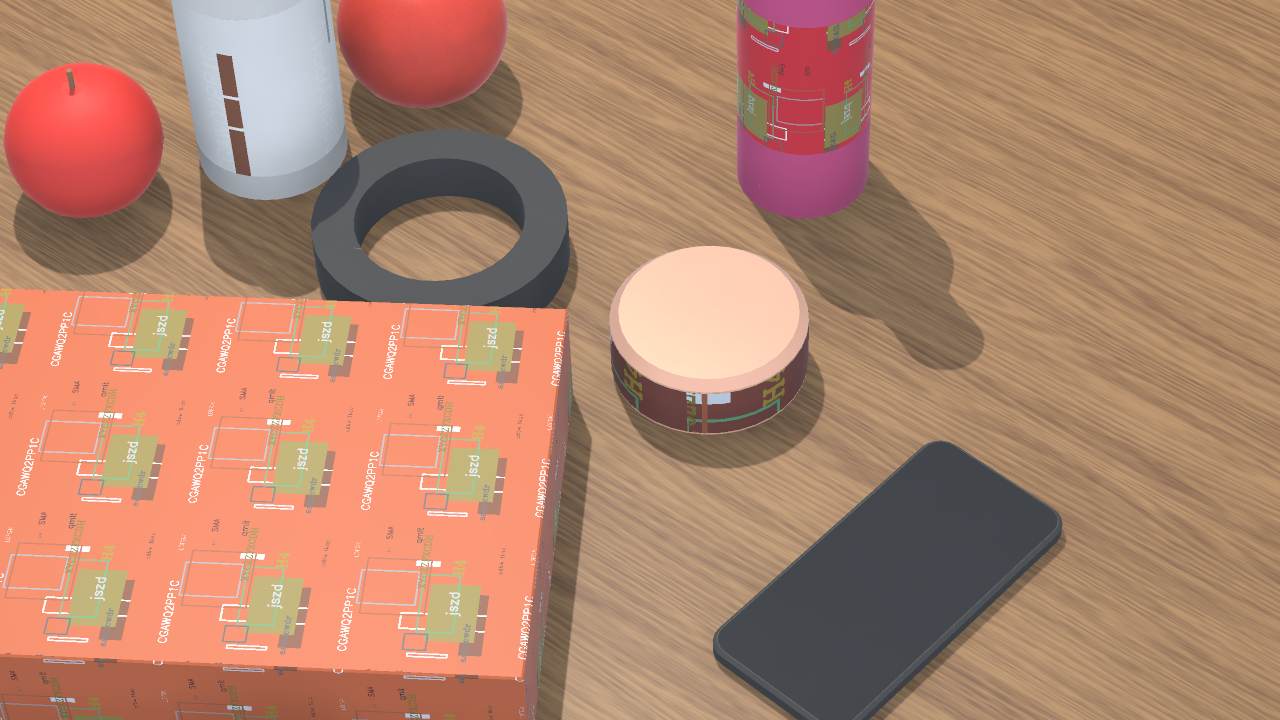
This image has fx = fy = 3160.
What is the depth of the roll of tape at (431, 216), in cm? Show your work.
Real size ≈ 11.3 cm
Endpoints: (313, 212), (567, 221)
Apparent size = √((567 − 313)² + (221 − 212)²) = 254 px
Distance from the camera = focal length × real size ÷ apparent size = 3160 × 11.3 ÷ 254 = 140.6 cm
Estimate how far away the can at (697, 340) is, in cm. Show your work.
Real size ≈ 8.4 cm
Endpoints: (610, 340), (808, 340)
Apparent size = 808 − 610 = 198 px
Distance from the camera = focal length × real size ÷ apparent size = 3160 × 8.4 ÷ 198 = 134.1 cm
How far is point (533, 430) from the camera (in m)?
1.27
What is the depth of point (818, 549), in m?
1.29
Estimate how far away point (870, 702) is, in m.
1.24
